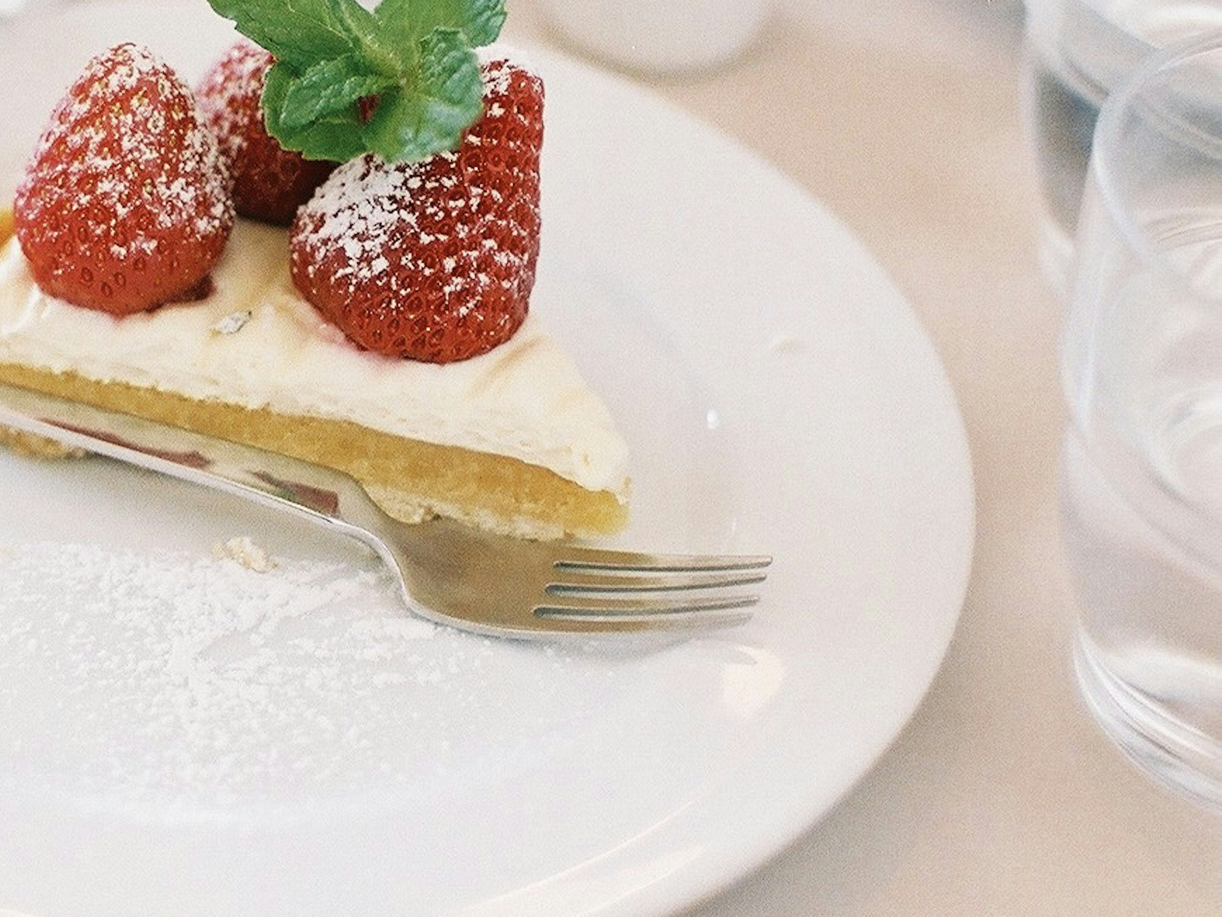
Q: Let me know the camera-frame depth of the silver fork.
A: 430 mm.
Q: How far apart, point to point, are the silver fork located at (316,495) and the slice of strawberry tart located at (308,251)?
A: 36 mm.
